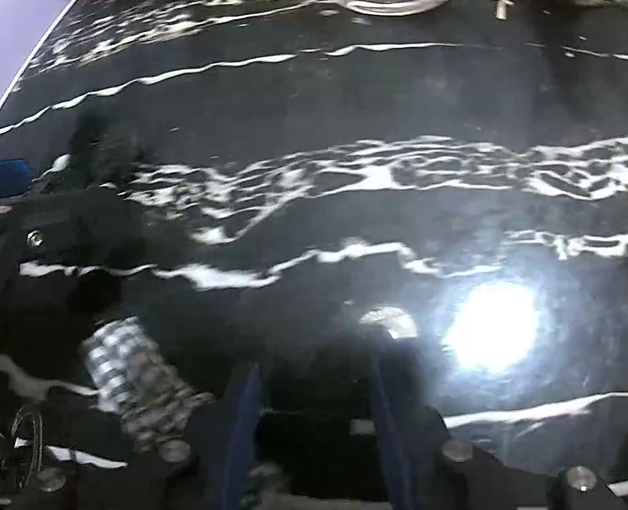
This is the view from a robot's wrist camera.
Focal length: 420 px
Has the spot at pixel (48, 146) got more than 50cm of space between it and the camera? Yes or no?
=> no
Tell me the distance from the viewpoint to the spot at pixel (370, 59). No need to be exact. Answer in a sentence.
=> That's 17cm.
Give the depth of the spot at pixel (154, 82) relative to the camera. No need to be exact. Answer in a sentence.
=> Its depth is about 19cm.
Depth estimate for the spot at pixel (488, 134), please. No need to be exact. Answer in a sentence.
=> It's roughly 15cm from the lens.
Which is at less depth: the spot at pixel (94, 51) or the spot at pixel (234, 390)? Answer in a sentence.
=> The closer one is the spot at pixel (234, 390).
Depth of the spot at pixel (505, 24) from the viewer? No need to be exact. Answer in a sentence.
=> It's 16cm away.
